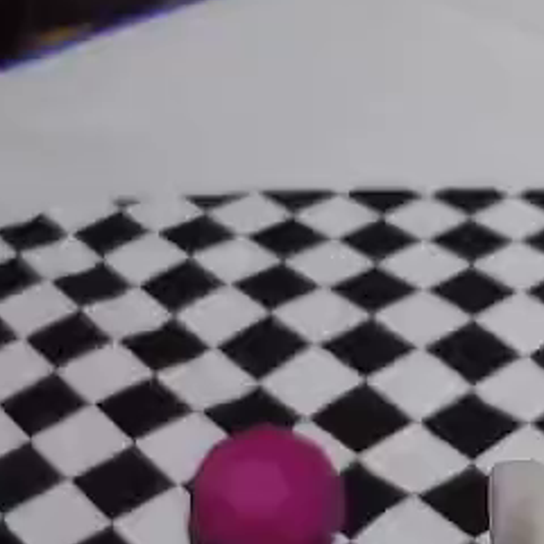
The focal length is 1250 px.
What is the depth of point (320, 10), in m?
0.548
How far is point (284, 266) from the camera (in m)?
0.378
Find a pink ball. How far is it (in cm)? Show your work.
Position in the image: (266, 511)
Edge pixels: (203, 466), (330, 541)
Span in pixels = √((330 − 203)² + (541 − 466)²) = 147 px
True span ≈ 3.2 cm
Depth = focal length × true span ÷ span in pixels = 1250 × 3.2 ÷ 147 = 27.2 cm
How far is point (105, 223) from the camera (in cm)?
40.2
